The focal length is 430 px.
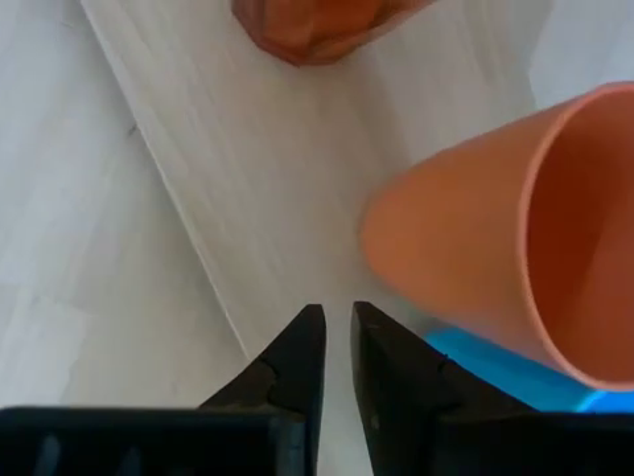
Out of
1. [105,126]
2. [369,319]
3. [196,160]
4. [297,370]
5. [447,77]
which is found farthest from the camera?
[447,77]

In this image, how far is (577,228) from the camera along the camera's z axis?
15.3cm

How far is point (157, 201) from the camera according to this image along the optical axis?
0.674ft

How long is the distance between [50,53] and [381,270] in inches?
7.00

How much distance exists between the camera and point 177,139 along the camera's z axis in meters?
0.172

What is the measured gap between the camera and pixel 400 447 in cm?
6.6

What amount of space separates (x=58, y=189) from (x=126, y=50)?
7.3 cm

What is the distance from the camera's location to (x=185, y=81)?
0.172 m

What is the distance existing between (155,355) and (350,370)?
0.320 feet

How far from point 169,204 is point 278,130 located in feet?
0.216

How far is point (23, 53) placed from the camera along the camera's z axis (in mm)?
182

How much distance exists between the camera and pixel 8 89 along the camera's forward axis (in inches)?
7.12

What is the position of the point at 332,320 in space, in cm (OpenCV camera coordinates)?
(0.7, 3.9, 20.1)

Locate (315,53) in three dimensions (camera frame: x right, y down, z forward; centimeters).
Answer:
(-0.1, -7.7, 17.8)

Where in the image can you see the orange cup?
[540,226]

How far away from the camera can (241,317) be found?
0.185m

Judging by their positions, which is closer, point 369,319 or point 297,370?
point 297,370

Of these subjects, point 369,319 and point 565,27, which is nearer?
point 369,319
